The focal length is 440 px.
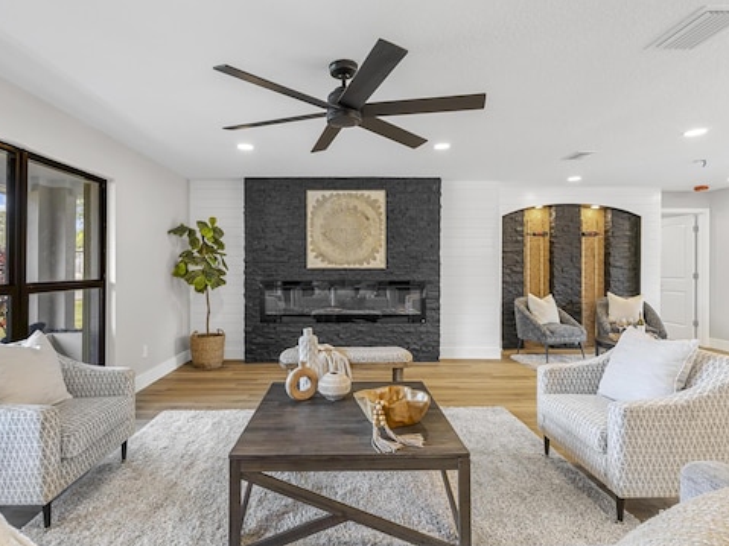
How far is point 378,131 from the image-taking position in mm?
2568

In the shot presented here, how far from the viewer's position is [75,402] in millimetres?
2417

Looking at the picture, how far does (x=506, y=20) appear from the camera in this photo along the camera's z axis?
2.06 metres

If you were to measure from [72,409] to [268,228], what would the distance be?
3526mm

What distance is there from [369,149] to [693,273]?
18.7ft

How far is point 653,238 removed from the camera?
6.49m

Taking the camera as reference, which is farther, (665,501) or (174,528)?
(665,501)

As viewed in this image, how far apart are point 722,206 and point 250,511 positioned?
7.52 m

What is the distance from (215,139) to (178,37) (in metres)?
1.71

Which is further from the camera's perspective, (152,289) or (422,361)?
(422,361)

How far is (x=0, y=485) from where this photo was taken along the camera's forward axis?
6.21 ft

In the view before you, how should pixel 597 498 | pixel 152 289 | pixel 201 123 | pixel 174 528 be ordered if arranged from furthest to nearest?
pixel 152 289, pixel 201 123, pixel 597 498, pixel 174 528

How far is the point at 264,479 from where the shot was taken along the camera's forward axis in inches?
72.3

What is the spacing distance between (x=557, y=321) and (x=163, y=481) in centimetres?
522

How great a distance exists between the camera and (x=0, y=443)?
1.89 metres

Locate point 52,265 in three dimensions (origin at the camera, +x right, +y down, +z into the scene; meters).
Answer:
(-2.39, -0.06, 3.23)

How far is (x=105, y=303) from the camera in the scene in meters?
3.90

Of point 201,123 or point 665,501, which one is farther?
point 201,123

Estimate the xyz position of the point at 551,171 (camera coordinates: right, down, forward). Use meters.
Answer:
(2.24, -1.23, 5.34)

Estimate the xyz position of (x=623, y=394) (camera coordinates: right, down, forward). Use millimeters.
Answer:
(1420, 671, 2463)

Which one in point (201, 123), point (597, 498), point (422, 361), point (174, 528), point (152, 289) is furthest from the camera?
point (422, 361)

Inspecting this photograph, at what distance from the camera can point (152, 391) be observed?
4193mm

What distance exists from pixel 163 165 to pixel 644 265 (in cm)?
665
